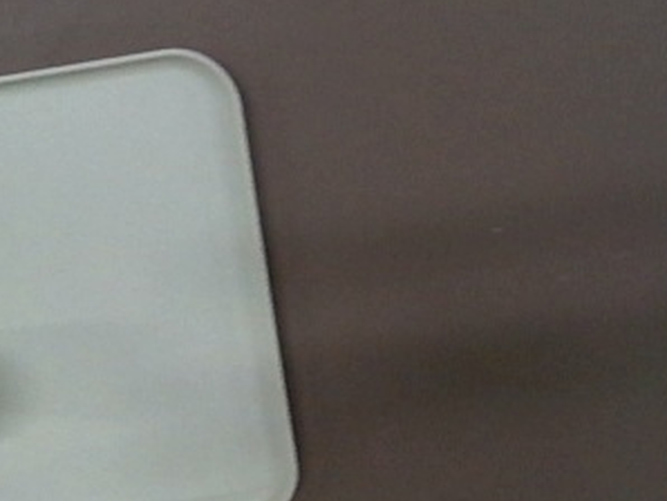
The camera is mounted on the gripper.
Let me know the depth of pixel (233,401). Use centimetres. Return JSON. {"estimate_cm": 47.8}
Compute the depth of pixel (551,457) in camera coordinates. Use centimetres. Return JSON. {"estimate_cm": 51.2}
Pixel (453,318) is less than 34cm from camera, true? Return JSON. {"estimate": false}
